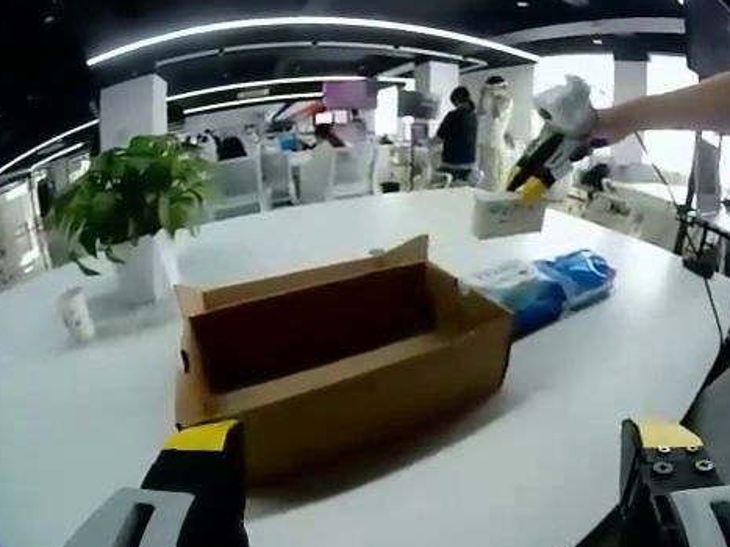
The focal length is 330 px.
How far do you reckon the spot at x=325, y=416 is from the spot at x=239, y=339?
[a] 66.0 cm
[b] 15.7 cm
[c] 32.2 cm

b

If you measured straight from the spot at x=307, y=119 to the spot at x=322, y=197 with a ruler, what would you get?
[a] 968.1 cm
[b] 209.4 cm
[c] 450.2 cm

c

What's the z-distance of the spot at x=325, y=416 from the camera?
[a] 22.6 cm
[b] 76.3 cm
[c] 41.6 cm

a

how far the spot at x=566, y=444 from the spot at x=361, y=282
[a] 13.2 cm
[b] 117.8 cm
[c] 27.4 cm
[d] 56.8 cm

c

Is the spot at x=419, y=116 at less than 800 cm from the camera?
[a] Yes
[b] No

a

What distance separates the spot at x=322, y=197 from the camera?
[a] 256.6 cm
[b] 527.2 cm
[c] 367.8 cm

a

depth of the spot at x=239, y=339
[a] 33.7 cm
[b] 52.8 cm
[c] 13.7 cm
[d] 21.5 cm

a

